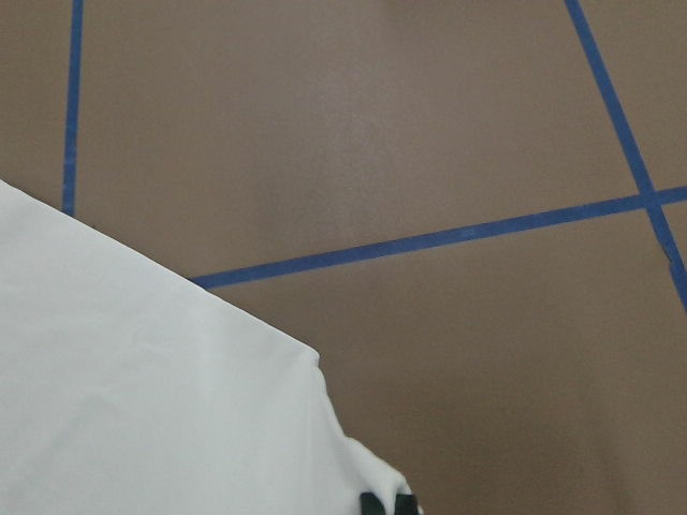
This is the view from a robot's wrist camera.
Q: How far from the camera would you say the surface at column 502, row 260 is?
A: 0.320 m
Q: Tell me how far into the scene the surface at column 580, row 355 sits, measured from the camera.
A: 0.298 m
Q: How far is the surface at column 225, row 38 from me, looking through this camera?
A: 0.400 m
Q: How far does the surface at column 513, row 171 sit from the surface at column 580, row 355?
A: 0.127 m
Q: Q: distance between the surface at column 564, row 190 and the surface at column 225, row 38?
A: 0.284 m
